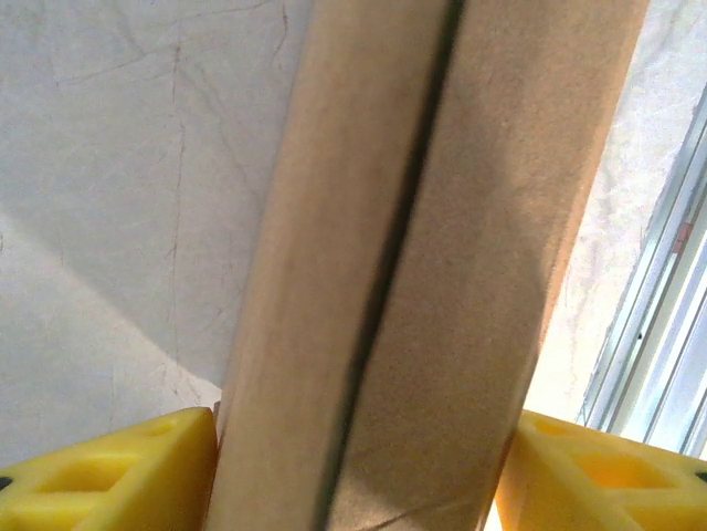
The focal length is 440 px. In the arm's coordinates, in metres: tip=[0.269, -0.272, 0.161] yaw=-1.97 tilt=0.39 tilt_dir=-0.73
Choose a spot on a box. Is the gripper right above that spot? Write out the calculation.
Box: pixel (420, 277)
Where the gripper would land: (350, 431)
Gap right in the image: about 0.008 m
Gap up in the image: about 0.036 m
Image right, in the arm's axes = (cos(yaw), sin(yaw)) = (cos(-1.97), sin(-1.97)) = (-0.389, -0.921)
Image up, in the arm's axes = (-sin(yaw), cos(yaw)) = (0.921, -0.389)
Move = gap right * image right + gap up * image up = 0.008 * (-0.389, -0.921) + 0.036 * (0.921, -0.389) = (0.030, -0.021) m
Goal = tip + move = (0.269, -0.272) + (0.030, -0.021) = (0.299, -0.293) m
Length of the move = sqrt(0.030^2 + (-0.021)^2) = 0.037 m
Lined up (within 0.02 m)? 0.037 >= 0.02, so no
